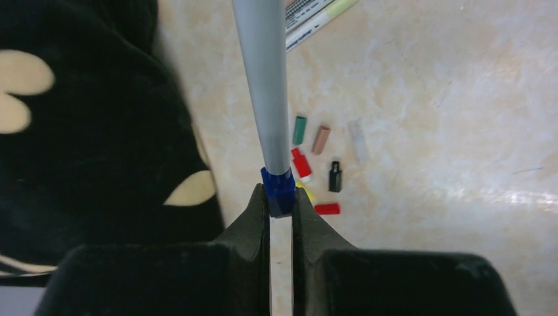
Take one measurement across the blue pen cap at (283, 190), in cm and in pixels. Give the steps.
True size ≈ 1.2 cm
Opposite edges: (266, 193), (295, 188)
Apparent size = √((295 − 266)² + (193 − 188)²) = 29 px
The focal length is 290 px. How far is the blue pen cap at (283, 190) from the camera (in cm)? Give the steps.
Depth = focal length × true size ÷ apparent size = 290 × 1.2 ÷ 29 = 12.0 cm
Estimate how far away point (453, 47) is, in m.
0.23
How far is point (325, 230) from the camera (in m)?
0.09
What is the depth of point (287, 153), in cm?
10.1
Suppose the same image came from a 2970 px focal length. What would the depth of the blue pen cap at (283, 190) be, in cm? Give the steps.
Depth = focal length × true size ÷ apparent size = 2970 × 1.2 ÷ 29 = 122.9 cm
